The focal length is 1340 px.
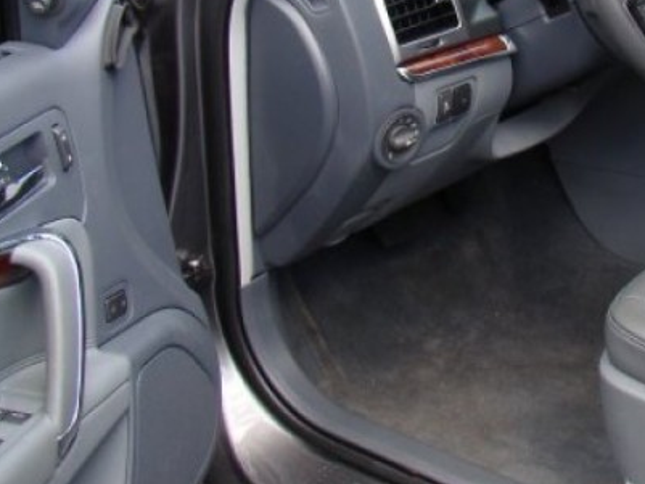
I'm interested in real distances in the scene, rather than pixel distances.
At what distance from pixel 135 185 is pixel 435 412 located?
36.7 inches

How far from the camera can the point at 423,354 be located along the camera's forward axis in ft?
8.72

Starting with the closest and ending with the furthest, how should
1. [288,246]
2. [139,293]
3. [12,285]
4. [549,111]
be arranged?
[12,285] < [139,293] < [288,246] < [549,111]

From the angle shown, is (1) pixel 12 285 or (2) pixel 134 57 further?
(2) pixel 134 57

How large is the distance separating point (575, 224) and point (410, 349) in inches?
21.9

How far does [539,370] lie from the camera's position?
2631mm

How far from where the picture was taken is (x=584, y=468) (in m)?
2.36

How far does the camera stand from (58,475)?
4.82 feet

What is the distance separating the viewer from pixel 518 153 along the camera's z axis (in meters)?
2.81

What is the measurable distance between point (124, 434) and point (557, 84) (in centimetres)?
130

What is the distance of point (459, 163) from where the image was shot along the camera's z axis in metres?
2.47

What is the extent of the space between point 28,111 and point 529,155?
164cm

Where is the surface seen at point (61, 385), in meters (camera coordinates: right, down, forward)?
(-0.27, 0.15, 1.48)

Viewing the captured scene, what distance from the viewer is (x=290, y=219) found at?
2.17 metres

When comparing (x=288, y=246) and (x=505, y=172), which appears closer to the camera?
(x=288, y=246)

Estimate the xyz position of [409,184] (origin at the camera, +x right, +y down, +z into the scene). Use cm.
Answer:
(15, -10, 237)

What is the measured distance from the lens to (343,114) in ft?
6.77

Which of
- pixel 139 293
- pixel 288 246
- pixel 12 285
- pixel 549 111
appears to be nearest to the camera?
pixel 12 285

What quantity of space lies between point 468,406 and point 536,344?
251 millimetres

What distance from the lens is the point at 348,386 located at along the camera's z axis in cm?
255

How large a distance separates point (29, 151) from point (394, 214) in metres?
1.28

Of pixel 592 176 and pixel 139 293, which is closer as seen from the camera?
pixel 139 293

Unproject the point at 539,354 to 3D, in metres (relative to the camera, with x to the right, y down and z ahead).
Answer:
(0.43, 0.23, 2.68)
